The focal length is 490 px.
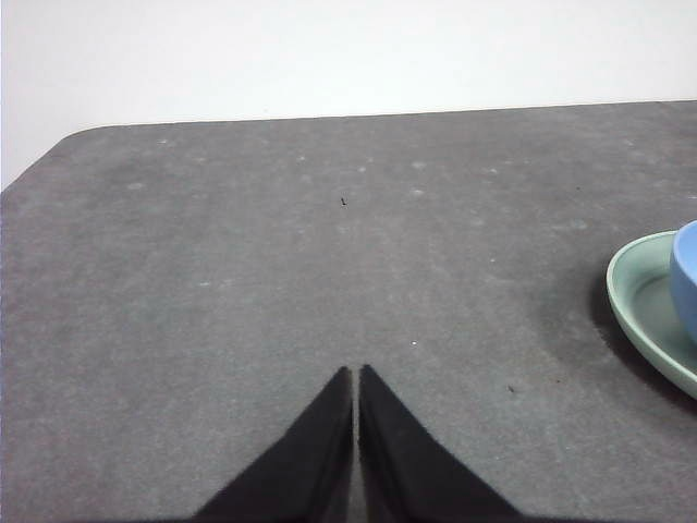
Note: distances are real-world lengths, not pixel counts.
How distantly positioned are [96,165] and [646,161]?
24.04 inches

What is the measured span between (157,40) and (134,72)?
0.170 feet

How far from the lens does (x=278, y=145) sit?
0.607 m

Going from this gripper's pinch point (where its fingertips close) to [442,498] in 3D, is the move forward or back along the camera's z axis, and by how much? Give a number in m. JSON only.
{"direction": "back", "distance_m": 0.053}

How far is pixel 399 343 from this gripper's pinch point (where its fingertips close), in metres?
0.187

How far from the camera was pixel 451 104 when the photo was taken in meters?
0.705

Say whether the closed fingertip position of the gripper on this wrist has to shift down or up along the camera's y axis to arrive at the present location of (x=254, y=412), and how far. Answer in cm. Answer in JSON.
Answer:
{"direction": "down", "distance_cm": 5.0}

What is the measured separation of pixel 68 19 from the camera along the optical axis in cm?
60.0

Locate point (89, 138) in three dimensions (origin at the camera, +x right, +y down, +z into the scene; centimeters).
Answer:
(-33.7, -15.6, 62.9)

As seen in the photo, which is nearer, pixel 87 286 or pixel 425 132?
pixel 87 286

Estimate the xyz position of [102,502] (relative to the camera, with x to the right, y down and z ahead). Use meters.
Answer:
(-0.113, 0.107, 0.221)

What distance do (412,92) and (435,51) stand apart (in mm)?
58

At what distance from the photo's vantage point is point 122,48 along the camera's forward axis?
24.59 inches

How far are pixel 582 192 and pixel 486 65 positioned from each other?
285 millimetres

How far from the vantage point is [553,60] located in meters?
0.689

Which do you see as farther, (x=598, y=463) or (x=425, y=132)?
(x=425, y=132)

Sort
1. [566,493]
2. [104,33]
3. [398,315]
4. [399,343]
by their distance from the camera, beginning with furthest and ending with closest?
[104,33], [398,315], [399,343], [566,493]

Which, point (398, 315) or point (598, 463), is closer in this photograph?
point (598, 463)

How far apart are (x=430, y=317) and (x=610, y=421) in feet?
0.386

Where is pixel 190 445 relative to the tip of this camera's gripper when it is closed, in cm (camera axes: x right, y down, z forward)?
(-8.4, 6.1, 12.4)

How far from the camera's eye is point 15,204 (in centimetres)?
47.3

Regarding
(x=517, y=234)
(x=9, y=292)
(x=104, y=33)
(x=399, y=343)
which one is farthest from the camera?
(x=104, y=33)

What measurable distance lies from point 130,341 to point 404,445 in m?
0.271

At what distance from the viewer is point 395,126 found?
0.659 meters

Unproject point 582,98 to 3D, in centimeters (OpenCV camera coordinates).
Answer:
(32.7, -23.8, 72.3)

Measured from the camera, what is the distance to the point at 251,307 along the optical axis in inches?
13.27

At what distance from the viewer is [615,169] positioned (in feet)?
1.745
